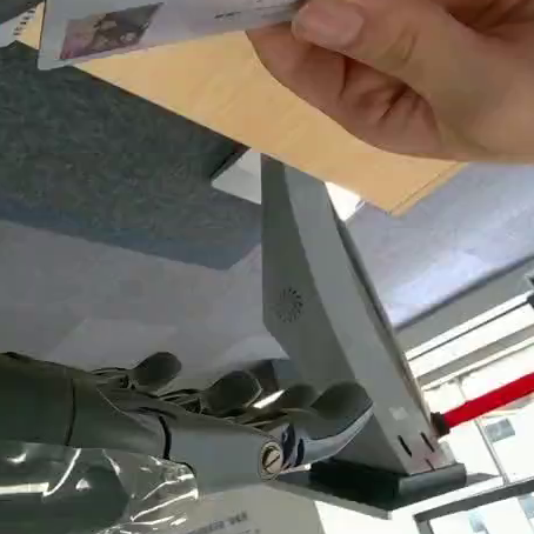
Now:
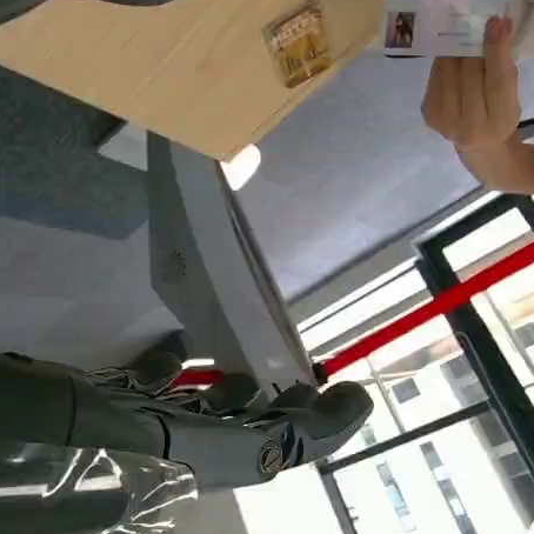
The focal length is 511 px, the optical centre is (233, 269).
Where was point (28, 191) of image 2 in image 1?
[140, 222]
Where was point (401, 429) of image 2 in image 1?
[505, 479]
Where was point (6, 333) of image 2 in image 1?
[106, 357]
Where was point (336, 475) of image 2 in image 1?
[433, 522]
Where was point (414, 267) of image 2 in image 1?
[527, 302]
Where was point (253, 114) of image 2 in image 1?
[438, 163]
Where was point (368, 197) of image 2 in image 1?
[480, 228]
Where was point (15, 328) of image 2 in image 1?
[115, 352]
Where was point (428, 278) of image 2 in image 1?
out of view
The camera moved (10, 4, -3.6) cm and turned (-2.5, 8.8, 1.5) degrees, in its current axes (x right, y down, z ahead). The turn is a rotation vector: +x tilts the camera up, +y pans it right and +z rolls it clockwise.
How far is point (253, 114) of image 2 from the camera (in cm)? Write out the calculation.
Match in image 1: (438, 163)
Lens distortion: small
With the camera's turn undone = (438, 163) rotated by (2.5, -8.8, -1.5) degrees = (350, 141)
Parallax in x = 350 − 253 = 97 px
Pixels from centre = 350 − 233 = 117 px
Depth = (focal length × move right − pixels from centre × move ahead) ÷ parallax = (511 × 10 − 117 × (-3.6)) ÷ 97 = (5110 − (-421.2)) ÷ 97 = 5531.2 ÷ 97 = 57.0 cm
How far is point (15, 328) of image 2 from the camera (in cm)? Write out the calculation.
Match in image 1: (115, 352)
Lens distortion: small
With the camera's turn undone = (115, 352) rotated by (2.5, -8.8, -1.5) degrees = (32, 337)
Parallax in x = 32 − 15 = 17 px
Pixels from centre = 32 − 233 = -201 px
Depth = (focal length × move right − pixels from centre × move ahead) ÷ parallax = (511 × 10 − (-201) × (-3.6)) ÷ 17 = (5110 − 723.6) ÷ 17 = 4386.4 ÷ 17 = 258.0 cm
